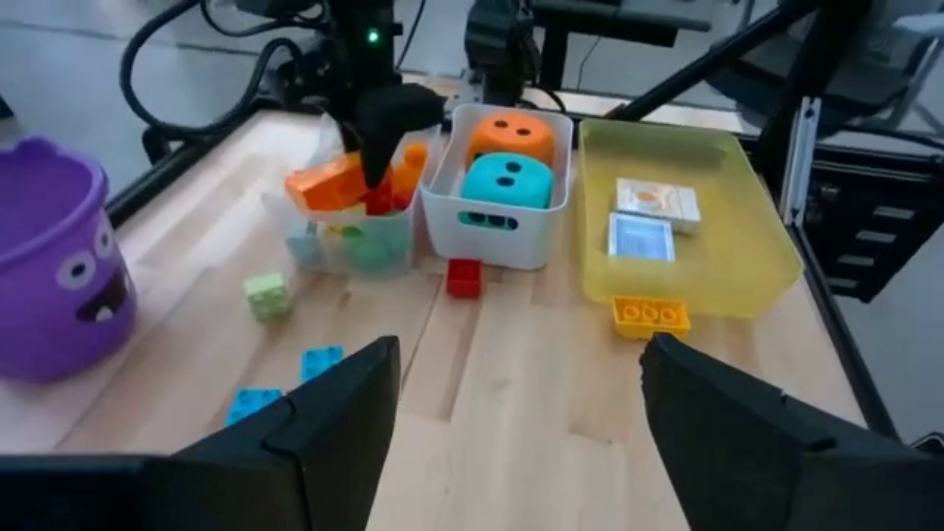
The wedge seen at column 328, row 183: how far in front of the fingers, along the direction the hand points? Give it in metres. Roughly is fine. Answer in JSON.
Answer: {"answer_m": 0.33}
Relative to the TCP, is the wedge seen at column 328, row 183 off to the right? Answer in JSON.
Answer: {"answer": false}
